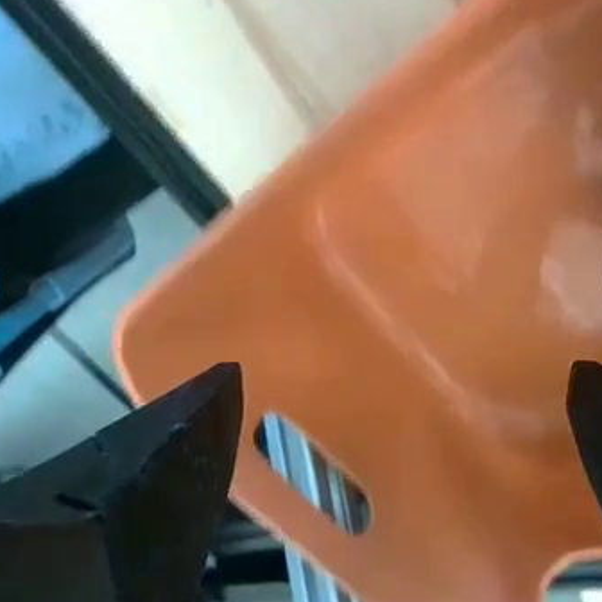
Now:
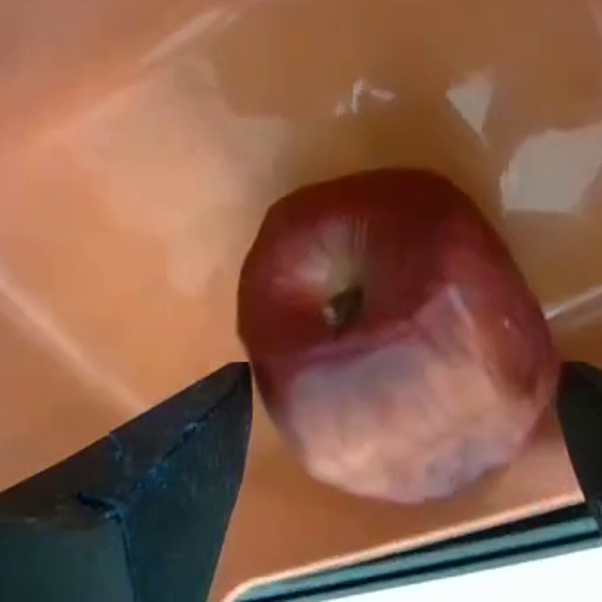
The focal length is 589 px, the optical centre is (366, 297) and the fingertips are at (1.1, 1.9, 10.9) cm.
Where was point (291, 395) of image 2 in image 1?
out of view
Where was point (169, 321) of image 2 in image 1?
[495, 321]
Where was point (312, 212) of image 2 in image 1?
out of view
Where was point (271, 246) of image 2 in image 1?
out of view
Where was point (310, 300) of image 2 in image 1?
out of view
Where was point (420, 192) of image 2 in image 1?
out of view
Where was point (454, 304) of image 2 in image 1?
out of view
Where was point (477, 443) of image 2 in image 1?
out of view
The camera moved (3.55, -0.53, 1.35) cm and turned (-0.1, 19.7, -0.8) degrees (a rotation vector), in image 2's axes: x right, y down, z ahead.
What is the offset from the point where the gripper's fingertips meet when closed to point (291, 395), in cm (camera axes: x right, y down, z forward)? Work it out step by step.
Same point in image 1: out of view, so can't triangulate
Estimated depth ~ 10.8 cm
Right of the camera = (x - centre x) * depth / focal length = (291 - 366) * 10.8 / 589 = -1.4 cm
Down from the camera = (y - centre y) * depth / focal length = (395 - 297) * 10.8 / 589 = 1.8 cm
From the fingertips = (right, down, depth) - fingertips = (-1.4, 1.8, 10.8) - (1.1, 1.9, 10.9) = (-2.5, -0.1, -0.1) cm
Between the fingers? maybe
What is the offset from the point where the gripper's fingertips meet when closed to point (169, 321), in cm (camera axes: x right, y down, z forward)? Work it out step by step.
Same point in image 1: (495, 321)
Lens distortion: small
Without the rotation = (495, 321) rotated by (0.1, -19.7, 0.8) degrees = (290, 320)
Disparity in x = 290 - 169 = 121 px
Pixels from centre = 290 - 366 = -76 px
Depth = (focal length * move right - pixels from centre * move ahead) / disparity = (589 * 3.55 - (-76) * 1.35) / 121 = (2090.95 - (-102.6)) / 121 = 2193.55 / 121 = 18.1 cm
Right of the camera = (x - centre x) * depth / focal length = (169 - 366) * 18.1 / 589 = -6.1 cm
Down from the camera = (y - centre y) * depth / focal length = (321 - 297) * 18.1 / 589 = 0.7 cm
From the fingertips = (right, down, depth) - fingertips = (-6.1, 0.7, 18.1) - (1.1, 1.9, 10.9) = (-7.2, -1.2, 7.2) cm
Between the fingers? no
